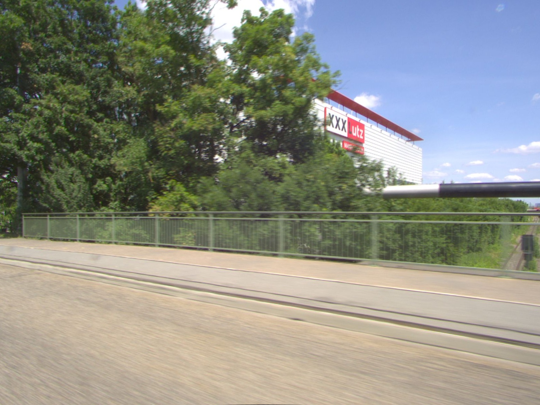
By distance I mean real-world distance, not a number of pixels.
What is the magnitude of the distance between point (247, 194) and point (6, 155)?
14398mm

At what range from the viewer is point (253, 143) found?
16.1m

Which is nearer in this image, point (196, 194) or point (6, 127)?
point (196, 194)

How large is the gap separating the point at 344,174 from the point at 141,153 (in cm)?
948

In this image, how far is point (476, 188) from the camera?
2144 centimetres

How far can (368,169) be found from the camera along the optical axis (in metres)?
14.2

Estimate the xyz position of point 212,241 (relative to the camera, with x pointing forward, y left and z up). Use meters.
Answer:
(10.03, 1.77, -1.14)

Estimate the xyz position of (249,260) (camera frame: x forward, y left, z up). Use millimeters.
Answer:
(8308, 520, -1389)

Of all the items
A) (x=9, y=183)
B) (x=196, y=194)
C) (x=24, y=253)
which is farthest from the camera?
(x=9, y=183)

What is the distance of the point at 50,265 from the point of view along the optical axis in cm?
801

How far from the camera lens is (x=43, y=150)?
15.4 meters

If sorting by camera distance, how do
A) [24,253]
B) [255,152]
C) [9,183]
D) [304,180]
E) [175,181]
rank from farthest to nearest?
[9,183] → [175,181] → [255,152] → [304,180] → [24,253]

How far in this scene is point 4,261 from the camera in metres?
9.10

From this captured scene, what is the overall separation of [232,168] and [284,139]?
2936 mm

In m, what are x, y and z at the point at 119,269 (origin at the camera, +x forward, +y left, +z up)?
(7.06, 3.24, -1.39)

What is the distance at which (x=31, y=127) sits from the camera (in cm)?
1576

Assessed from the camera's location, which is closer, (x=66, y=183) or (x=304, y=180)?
(x=304, y=180)

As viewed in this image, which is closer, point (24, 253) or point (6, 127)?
point (24, 253)

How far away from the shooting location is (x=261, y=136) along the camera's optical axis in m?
16.8

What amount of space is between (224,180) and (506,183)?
18274 millimetres

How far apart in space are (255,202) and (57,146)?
1067 centimetres

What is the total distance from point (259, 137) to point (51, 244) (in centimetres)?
976

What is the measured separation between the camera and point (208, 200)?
1135 cm
